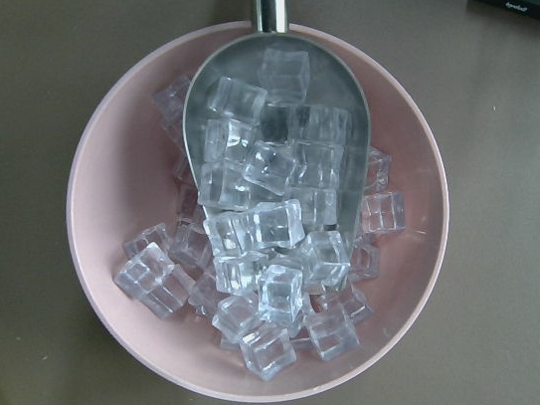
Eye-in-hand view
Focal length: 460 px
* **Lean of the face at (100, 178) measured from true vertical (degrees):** 18°
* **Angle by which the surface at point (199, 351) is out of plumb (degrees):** 15°
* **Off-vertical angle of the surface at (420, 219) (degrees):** 10°
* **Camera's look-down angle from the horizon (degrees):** 88°
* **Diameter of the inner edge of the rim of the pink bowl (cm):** 19.1 centimeters
